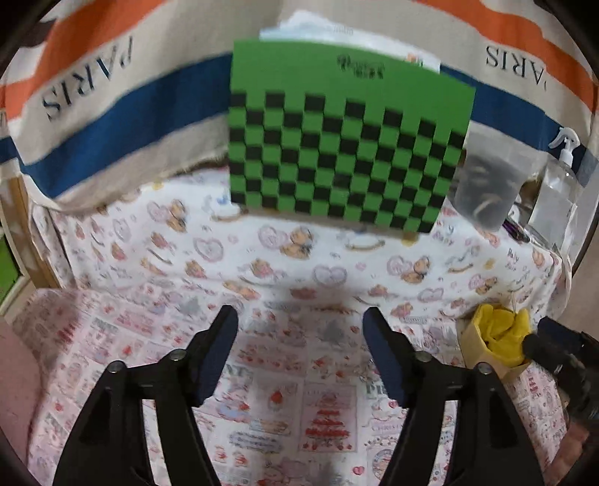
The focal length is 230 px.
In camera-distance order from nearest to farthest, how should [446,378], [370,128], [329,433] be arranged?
[446,378], [370,128], [329,433]

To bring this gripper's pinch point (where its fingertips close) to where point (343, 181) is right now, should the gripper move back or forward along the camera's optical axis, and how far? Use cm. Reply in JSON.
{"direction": "forward", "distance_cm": 2.9}

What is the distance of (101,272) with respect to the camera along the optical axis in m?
0.290

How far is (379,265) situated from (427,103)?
0.162 meters

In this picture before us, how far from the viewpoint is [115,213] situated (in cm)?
22.0

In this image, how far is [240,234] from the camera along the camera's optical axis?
0.221 m

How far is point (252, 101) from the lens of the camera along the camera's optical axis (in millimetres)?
130

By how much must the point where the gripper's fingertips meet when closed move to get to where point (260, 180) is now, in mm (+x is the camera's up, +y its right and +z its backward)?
(87, -29, -37)

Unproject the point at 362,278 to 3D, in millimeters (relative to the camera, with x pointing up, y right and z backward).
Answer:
(-31, 70, -238)

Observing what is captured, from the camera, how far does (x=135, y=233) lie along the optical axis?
0.233 metres

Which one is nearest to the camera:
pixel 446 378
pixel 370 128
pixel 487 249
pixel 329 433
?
pixel 446 378

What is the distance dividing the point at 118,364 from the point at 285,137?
16.1 cm

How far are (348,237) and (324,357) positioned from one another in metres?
0.129

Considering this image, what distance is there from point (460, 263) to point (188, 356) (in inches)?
10.74

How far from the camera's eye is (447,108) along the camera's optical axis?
0.112m

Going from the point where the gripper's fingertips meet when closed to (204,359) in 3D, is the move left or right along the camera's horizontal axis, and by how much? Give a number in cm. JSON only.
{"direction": "left", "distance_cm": 3.5}

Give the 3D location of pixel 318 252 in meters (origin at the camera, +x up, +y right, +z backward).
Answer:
(-0.003, 0.020, -0.225)

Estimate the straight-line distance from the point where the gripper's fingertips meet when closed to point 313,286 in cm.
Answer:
12.1

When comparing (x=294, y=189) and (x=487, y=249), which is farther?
(x=487, y=249)

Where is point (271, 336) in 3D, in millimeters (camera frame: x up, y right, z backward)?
(-95, -29, -239)

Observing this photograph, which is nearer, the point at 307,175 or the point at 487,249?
the point at 307,175

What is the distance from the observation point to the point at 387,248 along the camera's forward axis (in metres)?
0.215

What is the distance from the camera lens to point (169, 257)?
0.253 meters

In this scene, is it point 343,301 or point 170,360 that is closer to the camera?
point 170,360

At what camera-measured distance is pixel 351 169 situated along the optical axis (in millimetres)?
154

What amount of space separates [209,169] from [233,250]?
0.099m

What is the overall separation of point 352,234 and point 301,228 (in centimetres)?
4.8
